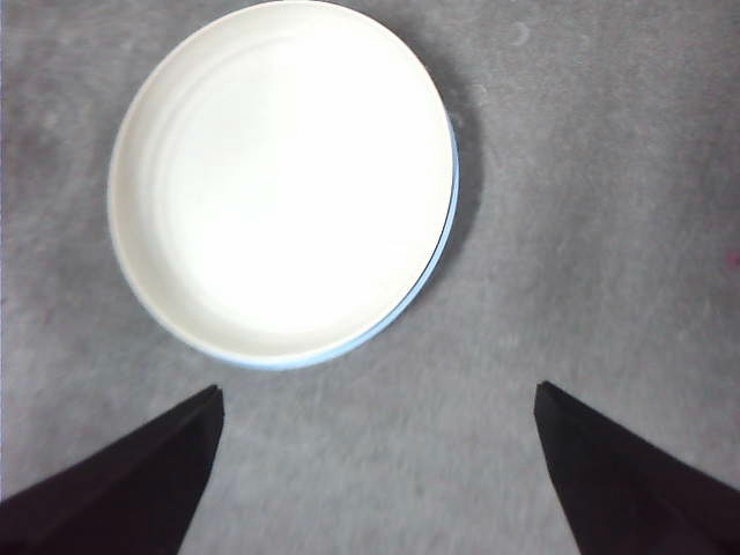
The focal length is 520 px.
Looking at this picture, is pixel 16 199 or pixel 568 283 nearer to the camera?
pixel 568 283

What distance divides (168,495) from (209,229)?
24.7 cm

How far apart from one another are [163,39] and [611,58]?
0.30 m

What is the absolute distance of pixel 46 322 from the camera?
352 mm

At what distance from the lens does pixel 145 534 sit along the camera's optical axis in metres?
0.09

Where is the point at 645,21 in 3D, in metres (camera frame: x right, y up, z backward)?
(0.147, 0.140, -0.288)

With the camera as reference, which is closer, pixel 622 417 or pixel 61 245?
pixel 622 417

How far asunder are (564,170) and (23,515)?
275mm

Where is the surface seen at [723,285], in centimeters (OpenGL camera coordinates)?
(16.7, -0.4, -25.5)

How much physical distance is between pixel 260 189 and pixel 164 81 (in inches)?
3.81

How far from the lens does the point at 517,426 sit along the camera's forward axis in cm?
26.6

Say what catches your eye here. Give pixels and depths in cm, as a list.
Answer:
- white plate (279, 186): 32.0 cm
- grey mottled desk (601, 230): 27.3 cm
- blue plate (444, 238): 27.0 cm

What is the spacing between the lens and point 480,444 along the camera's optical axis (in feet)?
0.89

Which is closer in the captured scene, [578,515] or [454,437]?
[578,515]

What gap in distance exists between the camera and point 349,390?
0.960ft

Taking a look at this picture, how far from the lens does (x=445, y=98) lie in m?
0.31

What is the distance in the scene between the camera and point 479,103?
1.000ft

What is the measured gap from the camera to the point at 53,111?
381 mm
